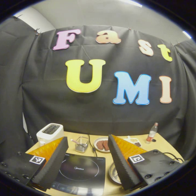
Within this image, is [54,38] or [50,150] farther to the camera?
[54,38]

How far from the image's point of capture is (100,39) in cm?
70.8

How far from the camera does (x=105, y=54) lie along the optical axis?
2.368ft

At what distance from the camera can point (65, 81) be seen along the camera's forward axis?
732 millimetres

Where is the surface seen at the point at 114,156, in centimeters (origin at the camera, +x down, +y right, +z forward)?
(9.2, 2.7, 9.5)

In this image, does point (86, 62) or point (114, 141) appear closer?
point (114, 141)

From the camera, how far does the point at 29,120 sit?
2.543ft

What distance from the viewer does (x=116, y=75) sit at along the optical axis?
0.733 metres

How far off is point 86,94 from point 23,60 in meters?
0.849

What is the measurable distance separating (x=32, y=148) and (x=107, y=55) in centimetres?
114.1

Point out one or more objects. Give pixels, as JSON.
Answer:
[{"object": "cooktop", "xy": [80, 171]}, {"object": "pot", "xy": [114, 172]}]

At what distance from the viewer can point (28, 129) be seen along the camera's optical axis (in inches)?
31.36

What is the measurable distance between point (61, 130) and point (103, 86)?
1.798 feet

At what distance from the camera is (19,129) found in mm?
591

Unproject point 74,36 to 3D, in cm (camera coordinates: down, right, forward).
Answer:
(-76.5, -22.2, 69.7)

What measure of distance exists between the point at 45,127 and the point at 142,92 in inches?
36.13

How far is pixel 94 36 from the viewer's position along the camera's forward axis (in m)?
0.702

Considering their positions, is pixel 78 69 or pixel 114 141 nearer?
pixel 114 141
